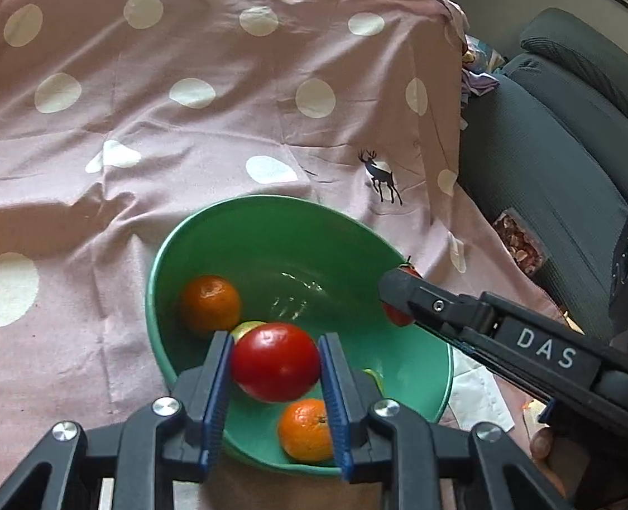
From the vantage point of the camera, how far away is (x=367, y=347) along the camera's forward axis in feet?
0.918

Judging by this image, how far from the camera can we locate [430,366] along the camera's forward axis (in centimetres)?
22.2

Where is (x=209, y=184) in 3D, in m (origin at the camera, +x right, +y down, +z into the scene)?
(-0.111, -0.076, 0.350)

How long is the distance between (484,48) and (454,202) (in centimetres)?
63.2

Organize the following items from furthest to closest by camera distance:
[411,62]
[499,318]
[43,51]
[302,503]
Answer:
[411,62]
[43,51]
[302,503]
[499,318]

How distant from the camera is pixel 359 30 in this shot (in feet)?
1.681

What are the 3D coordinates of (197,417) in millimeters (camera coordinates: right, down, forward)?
(-28, 40, 73)

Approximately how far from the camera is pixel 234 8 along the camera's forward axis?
457 millimetres

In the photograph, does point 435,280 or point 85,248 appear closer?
point 85,248

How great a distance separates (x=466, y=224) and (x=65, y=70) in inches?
27.39

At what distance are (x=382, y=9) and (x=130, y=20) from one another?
440 millimetres

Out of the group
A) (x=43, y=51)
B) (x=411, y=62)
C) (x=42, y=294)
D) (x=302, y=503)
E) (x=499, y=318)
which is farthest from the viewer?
(x=411, y=62)

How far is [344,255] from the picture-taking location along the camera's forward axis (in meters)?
0.285

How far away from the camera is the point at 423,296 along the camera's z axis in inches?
5.42

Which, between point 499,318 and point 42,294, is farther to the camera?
point 42,294

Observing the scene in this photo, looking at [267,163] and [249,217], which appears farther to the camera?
[267,163]

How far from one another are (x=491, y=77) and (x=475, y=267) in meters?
0.514

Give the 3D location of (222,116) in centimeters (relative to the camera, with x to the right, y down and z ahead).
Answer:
(-12.6, -19.6, 44.3)

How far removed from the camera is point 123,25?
1.189 ft

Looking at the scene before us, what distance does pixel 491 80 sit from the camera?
2.227 feet

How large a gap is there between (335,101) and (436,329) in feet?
1.554

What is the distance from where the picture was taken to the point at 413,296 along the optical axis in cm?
14.2

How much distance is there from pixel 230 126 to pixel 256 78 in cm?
11.0
